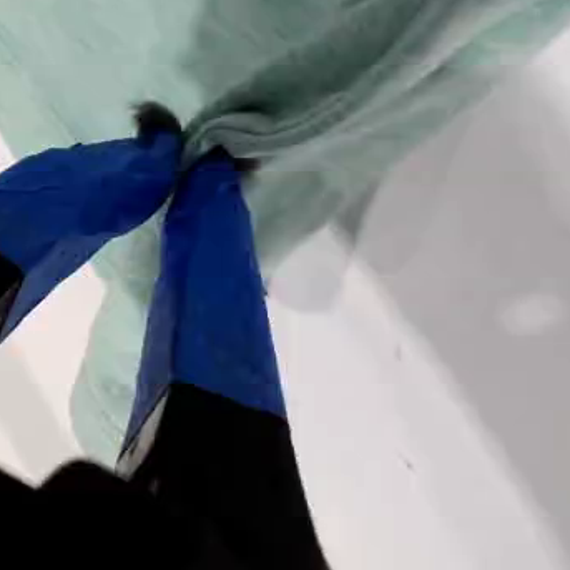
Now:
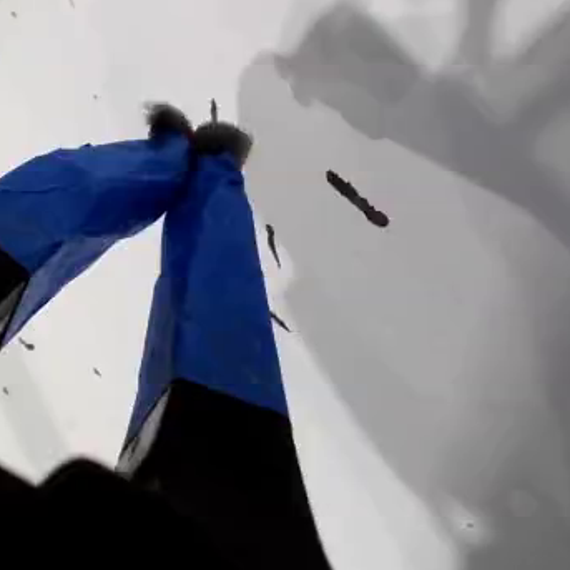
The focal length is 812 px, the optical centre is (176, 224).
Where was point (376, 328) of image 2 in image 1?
out of view
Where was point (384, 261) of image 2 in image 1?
out of view
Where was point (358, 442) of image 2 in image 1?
out of view
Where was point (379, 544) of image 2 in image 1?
out of view
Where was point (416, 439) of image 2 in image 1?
out of view
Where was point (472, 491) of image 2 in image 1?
out of view
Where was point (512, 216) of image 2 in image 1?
out of view
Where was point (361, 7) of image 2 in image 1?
out of view
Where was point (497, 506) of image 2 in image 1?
out of view
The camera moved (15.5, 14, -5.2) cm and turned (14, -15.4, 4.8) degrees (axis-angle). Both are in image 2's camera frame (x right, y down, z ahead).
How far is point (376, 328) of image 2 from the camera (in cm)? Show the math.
Same point in image 1: out of view, so can't triangulate
Depth ~ 17.9 cm
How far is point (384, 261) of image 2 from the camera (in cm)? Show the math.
Same point in image 1: out of view, so can't triangulate
Depth ~ 17.2 cm
